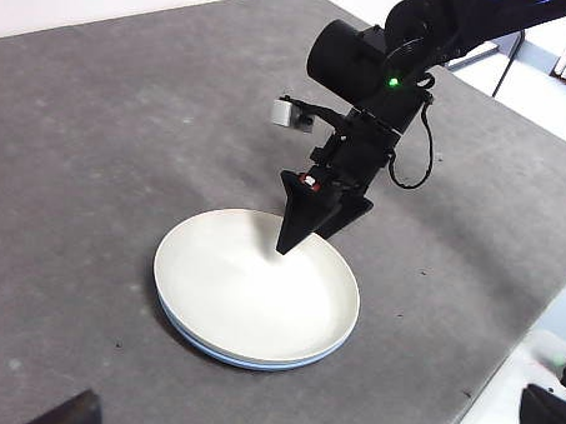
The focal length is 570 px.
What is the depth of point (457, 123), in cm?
95.0
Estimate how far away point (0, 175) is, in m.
0.611
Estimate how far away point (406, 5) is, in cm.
48.9
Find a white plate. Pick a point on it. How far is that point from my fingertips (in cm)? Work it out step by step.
Where the fingertips would meet: at (317, 403), depth ~ 12.3 cm
White plate: at (260, 307), depth ~ 55.7 cm
Forward = object depth - fingertip depth = 55.7 - 12.3 = 43.4 cm
Right of the fingertips ~ -5.3 cm
Down from the fingertips ~ 1.0 cm
Total distance = sqrt(forward**2 + right**2 + down**2) = sqrt(43.4**2 + (-5.3)**2 + 1.0**2) = 43.7 cm
